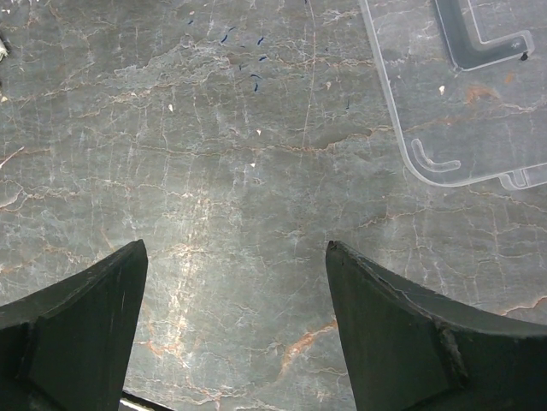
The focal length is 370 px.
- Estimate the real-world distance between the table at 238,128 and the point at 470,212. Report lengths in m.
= 0.164
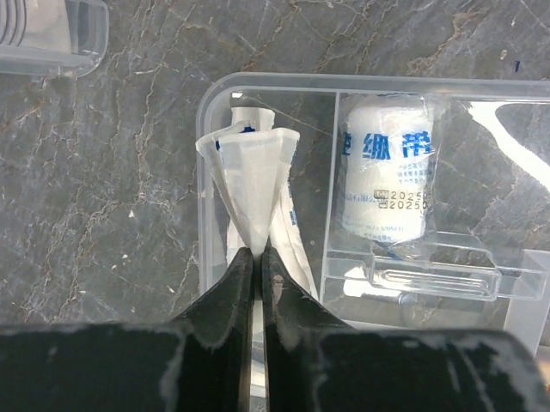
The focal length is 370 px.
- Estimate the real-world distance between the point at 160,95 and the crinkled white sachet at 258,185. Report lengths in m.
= 0.074
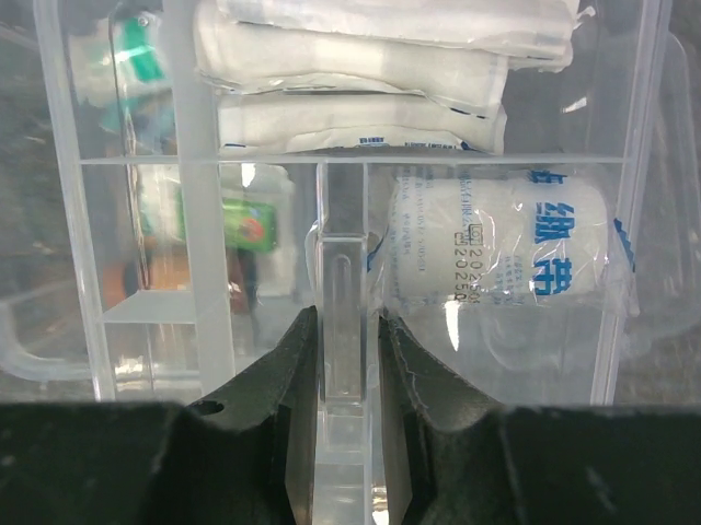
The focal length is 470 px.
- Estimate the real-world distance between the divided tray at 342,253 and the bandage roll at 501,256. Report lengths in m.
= 0.044
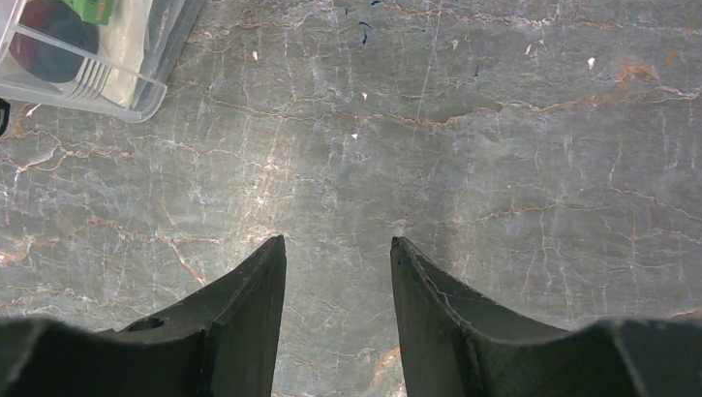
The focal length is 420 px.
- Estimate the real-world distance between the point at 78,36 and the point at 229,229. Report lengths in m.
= 0.130
